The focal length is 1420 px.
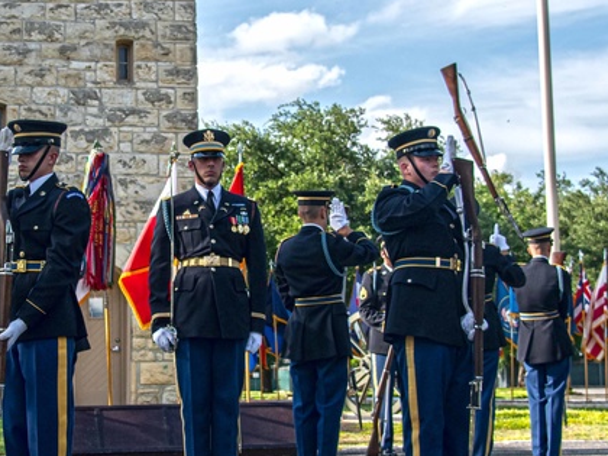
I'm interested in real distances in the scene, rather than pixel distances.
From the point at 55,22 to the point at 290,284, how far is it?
1726cm

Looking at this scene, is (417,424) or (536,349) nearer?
(417,424)

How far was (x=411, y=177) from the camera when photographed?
26.8 feet

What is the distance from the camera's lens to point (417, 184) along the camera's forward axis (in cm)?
814

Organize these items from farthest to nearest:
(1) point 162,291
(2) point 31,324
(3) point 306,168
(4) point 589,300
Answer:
(3) point 306,168, (4) point 589,300, (1) point 162,291, (2) point 31,324

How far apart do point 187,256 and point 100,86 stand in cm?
1831

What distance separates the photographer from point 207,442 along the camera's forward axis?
8.65m

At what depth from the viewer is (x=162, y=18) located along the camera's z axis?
27.1 metres

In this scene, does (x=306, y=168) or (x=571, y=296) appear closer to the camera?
(x=571, y=296)

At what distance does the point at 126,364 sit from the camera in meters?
26.1

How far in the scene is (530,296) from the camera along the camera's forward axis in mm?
13017

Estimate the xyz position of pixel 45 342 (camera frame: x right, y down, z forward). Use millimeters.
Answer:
(-1327, 588, 7223)

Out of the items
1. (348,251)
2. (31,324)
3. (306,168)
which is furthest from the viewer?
(306,168)

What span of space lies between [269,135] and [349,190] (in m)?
5.12

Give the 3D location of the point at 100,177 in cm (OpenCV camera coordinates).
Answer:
(-265, -66, 1834)

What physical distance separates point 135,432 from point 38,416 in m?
7.12

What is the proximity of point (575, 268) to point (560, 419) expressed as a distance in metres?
57.8

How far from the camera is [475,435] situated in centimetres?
1151

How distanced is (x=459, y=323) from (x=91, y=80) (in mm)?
19702

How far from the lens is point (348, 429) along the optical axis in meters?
19.6

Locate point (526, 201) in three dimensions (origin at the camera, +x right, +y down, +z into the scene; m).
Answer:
(11.44, -1.36, 74.08)

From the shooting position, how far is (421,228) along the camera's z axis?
8.08m

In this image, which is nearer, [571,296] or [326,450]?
[326,450]
